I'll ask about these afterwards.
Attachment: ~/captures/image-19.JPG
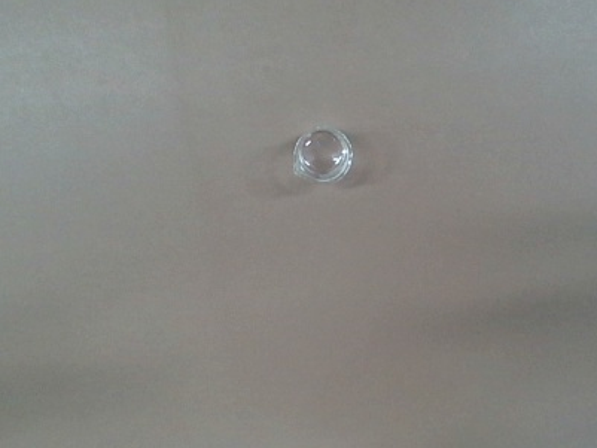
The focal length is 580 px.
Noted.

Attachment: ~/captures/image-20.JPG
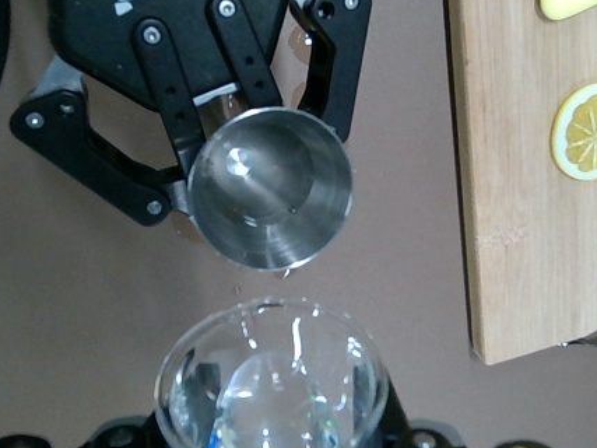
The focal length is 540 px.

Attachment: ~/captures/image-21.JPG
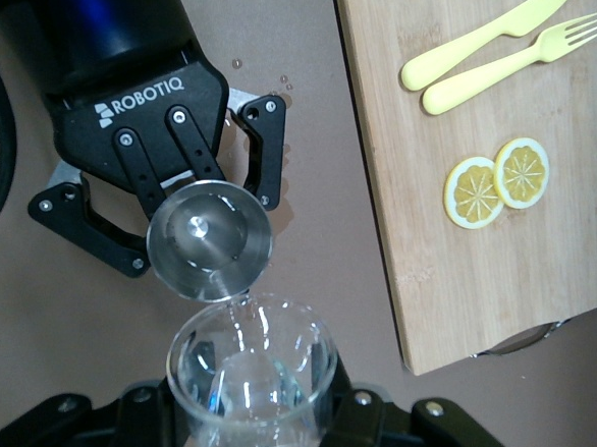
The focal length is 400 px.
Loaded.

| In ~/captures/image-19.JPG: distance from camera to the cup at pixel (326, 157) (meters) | 0.540 |
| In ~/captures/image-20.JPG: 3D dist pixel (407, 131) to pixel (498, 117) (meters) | 0.052 |
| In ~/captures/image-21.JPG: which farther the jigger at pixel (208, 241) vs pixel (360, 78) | pixel (360, 78) |
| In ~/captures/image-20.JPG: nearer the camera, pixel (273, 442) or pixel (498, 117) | pixel (273, 442) |
